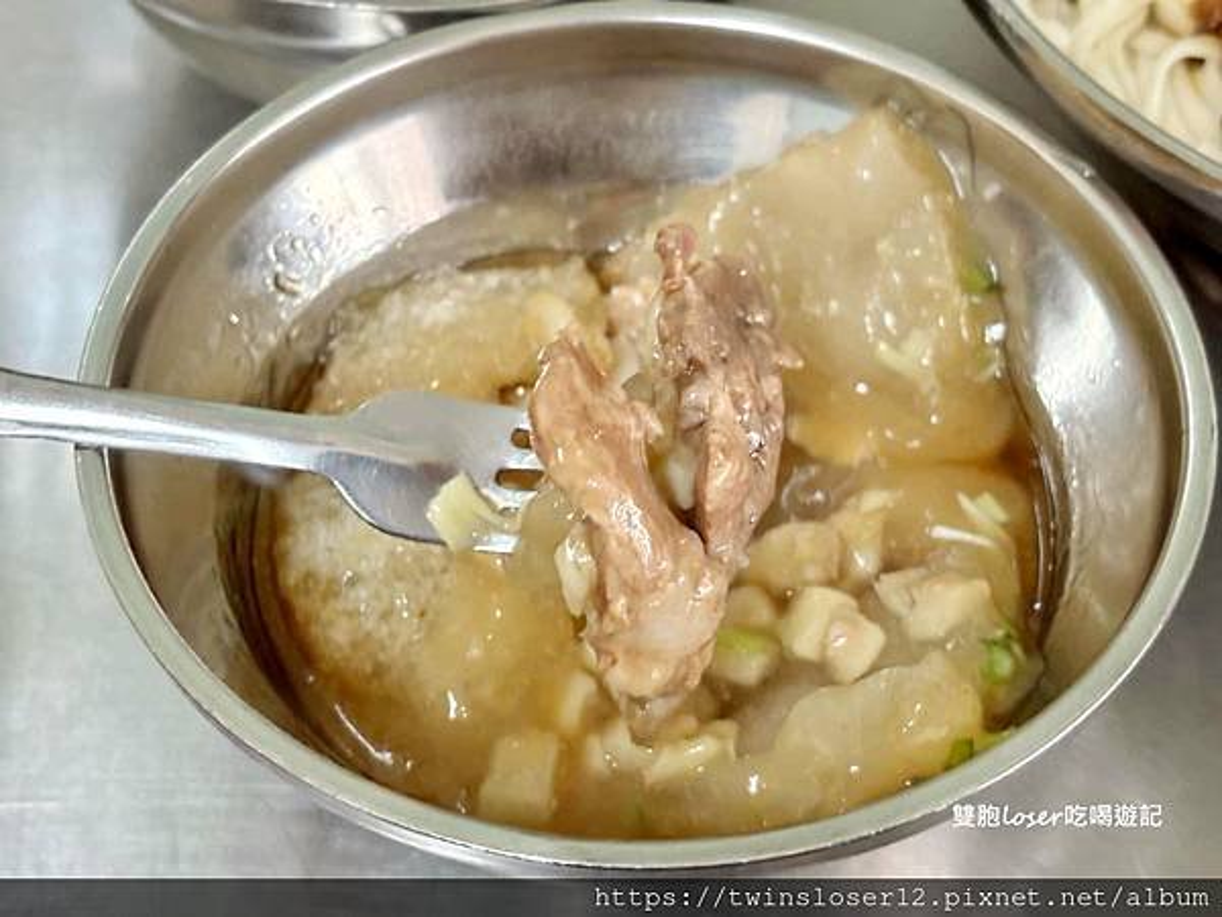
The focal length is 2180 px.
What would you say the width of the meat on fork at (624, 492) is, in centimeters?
3.1

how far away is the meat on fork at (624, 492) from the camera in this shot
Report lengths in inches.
10.9

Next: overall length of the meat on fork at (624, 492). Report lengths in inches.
2.4

